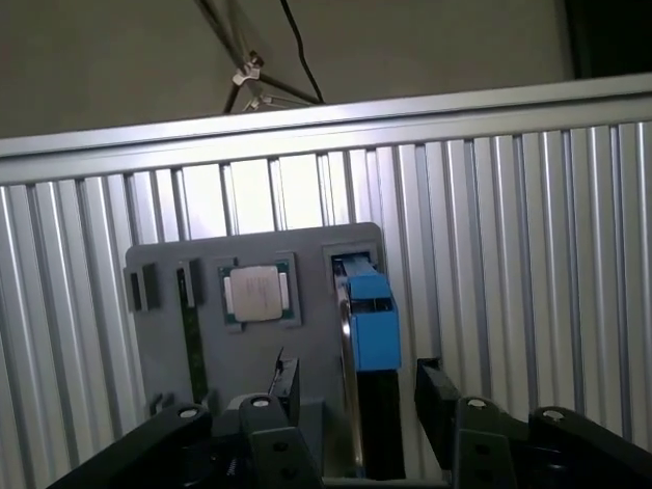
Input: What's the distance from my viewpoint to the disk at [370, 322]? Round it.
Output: The depth is 18 cm.
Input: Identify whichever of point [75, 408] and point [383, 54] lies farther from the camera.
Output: Point [383, 54], I'd say.
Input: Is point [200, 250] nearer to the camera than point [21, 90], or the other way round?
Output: That would be point [200, 250].
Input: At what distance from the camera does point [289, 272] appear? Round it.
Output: 32 cm.
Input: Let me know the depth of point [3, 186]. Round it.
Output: Around 33 cm.
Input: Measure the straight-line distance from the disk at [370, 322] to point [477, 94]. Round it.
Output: I get 24 cm.
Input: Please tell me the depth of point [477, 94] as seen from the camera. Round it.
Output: I'd say 33 cm.
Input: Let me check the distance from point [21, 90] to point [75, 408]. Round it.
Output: Approximately 112 cm.
